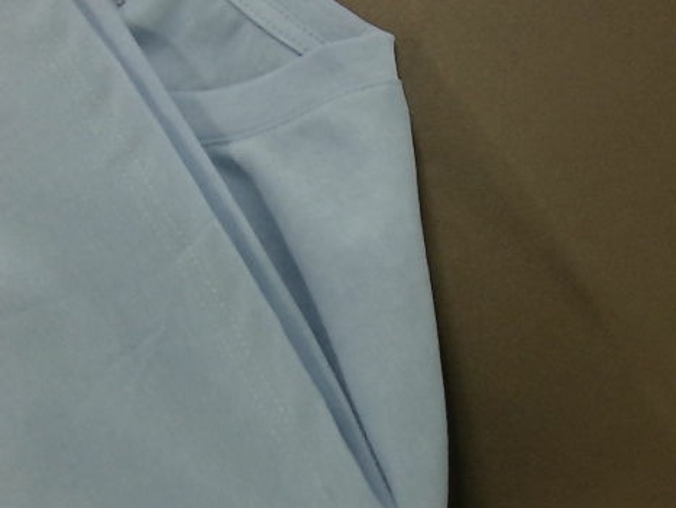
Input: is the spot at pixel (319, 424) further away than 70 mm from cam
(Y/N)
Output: Y
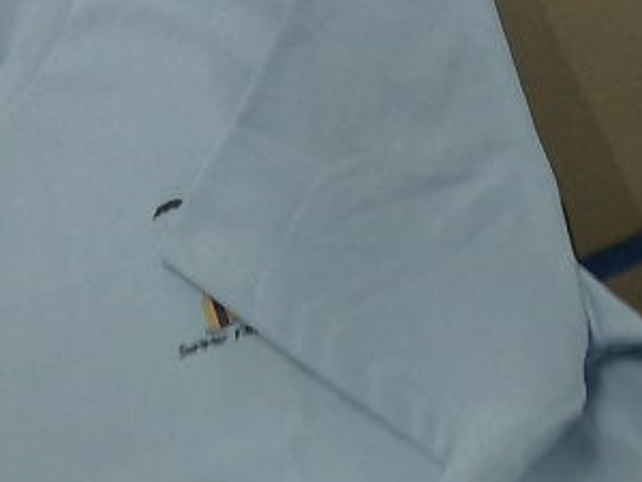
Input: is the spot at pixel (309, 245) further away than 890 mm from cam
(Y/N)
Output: N
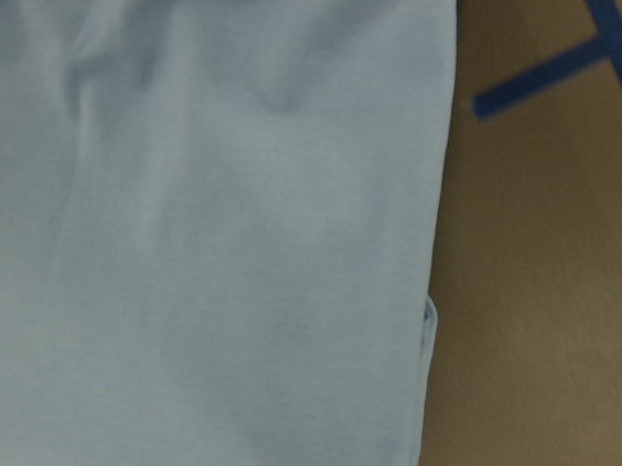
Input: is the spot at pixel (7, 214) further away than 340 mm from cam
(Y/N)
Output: N
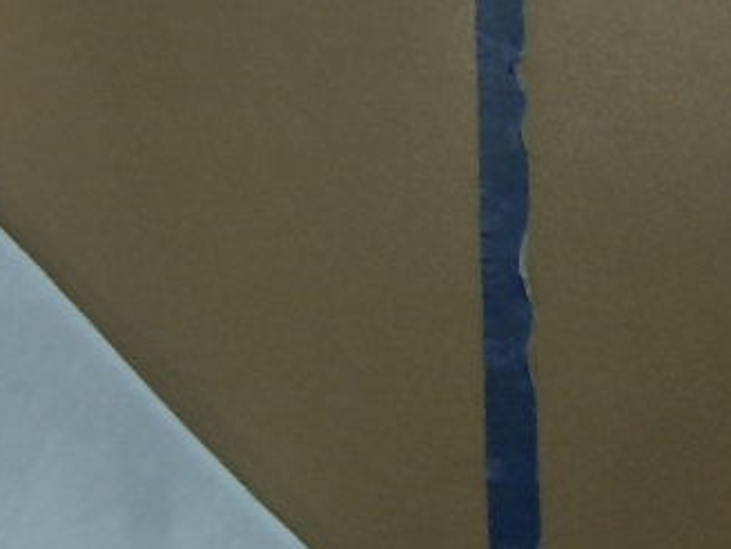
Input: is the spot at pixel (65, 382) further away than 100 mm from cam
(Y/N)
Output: Y
